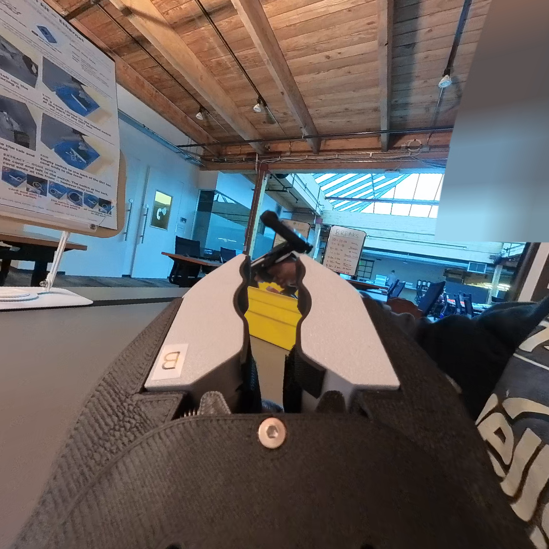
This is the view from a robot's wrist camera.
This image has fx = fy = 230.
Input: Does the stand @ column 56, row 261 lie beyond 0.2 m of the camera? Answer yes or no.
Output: Yes
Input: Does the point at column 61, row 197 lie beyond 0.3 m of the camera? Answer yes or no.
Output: Yes
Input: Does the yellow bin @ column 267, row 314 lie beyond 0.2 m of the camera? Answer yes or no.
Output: Yes
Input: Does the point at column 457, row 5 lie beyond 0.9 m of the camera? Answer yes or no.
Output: Yes
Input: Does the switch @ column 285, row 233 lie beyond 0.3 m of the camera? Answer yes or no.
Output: Yes
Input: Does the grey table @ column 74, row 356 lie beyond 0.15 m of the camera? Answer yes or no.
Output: Yes
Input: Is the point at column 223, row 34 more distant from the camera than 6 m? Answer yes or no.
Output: No
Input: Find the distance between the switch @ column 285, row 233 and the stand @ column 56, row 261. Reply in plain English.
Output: A string stretched from the switch @ column 285, row 233 to the stand @ column 56, row 261 would measure 0.488 m.
